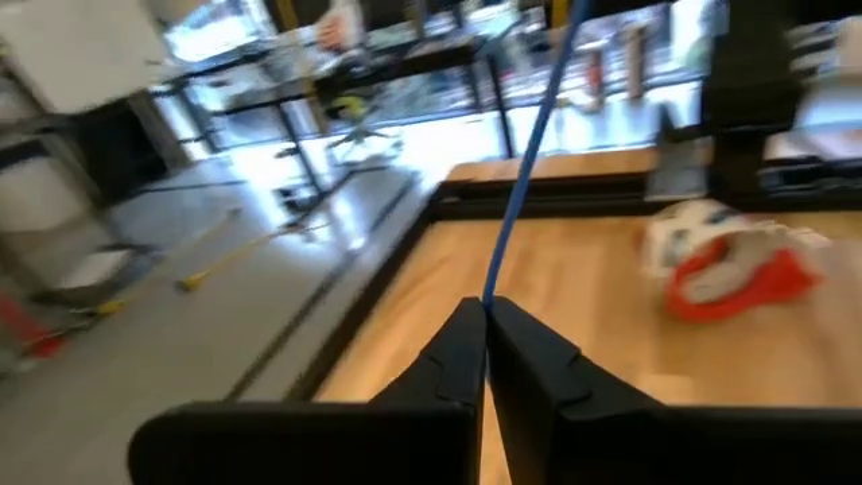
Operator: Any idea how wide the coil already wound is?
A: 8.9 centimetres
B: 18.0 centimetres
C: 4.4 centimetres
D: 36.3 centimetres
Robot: A
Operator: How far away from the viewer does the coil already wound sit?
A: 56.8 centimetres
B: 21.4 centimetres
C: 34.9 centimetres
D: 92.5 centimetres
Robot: C
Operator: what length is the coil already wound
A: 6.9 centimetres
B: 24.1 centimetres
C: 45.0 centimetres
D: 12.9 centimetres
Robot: D
